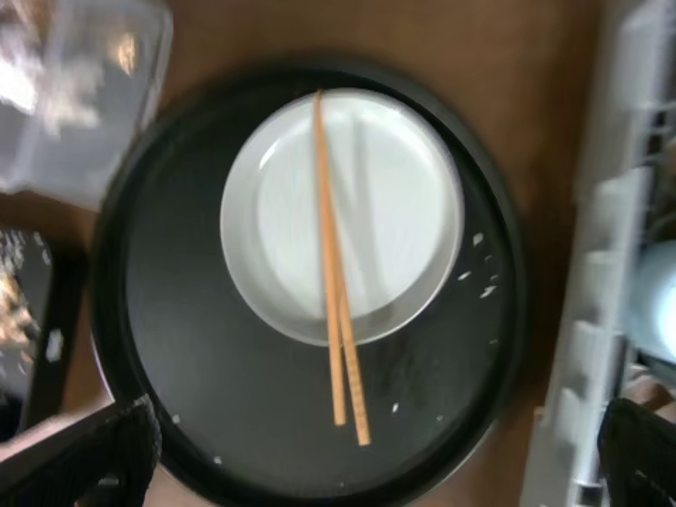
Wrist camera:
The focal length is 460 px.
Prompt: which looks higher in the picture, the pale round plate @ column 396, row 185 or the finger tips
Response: The pale round plate @ column 396, row 185

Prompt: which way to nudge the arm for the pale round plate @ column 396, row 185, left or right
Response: Right

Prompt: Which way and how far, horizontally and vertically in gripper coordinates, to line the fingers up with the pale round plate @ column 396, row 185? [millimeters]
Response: Right 17 mm; down 26 mm

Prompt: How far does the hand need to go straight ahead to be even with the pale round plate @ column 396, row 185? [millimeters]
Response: About 263 mm

